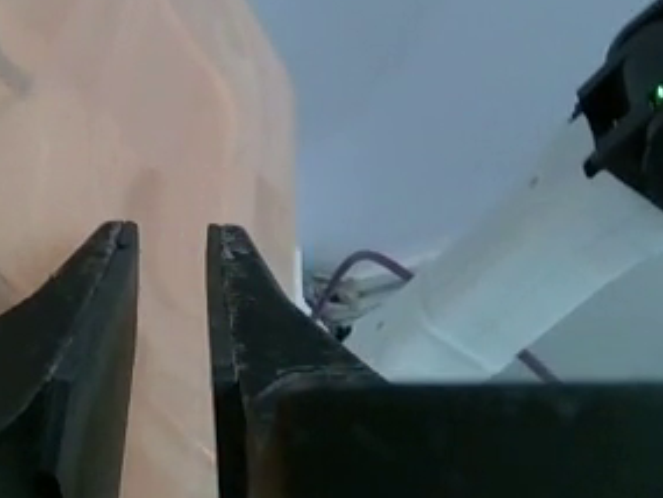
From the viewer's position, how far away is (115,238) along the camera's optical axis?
0.430 ft

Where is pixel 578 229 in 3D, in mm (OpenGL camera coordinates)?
(113, 10, -444)

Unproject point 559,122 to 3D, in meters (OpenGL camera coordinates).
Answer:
(0.190, 0.108, -0.794)

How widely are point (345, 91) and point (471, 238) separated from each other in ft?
0.966

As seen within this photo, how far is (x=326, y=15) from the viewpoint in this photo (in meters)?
0.673

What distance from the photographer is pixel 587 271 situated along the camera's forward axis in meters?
0.461

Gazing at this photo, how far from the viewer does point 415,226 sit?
2.946ft

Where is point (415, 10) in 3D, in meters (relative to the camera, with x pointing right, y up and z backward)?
(0.062, 0.177, -0.679)

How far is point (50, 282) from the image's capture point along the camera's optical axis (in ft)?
0.363

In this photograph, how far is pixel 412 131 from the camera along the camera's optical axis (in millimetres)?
790

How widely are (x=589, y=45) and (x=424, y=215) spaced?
234 millimetres

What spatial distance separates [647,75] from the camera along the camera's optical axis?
41.1cm

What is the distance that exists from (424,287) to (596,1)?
31.4 cm

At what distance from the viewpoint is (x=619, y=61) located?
43.3 centimetres

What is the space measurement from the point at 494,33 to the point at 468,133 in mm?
114

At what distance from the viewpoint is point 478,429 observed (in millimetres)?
35

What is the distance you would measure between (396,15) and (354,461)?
673 millimetres

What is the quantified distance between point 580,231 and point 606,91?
0.217ft
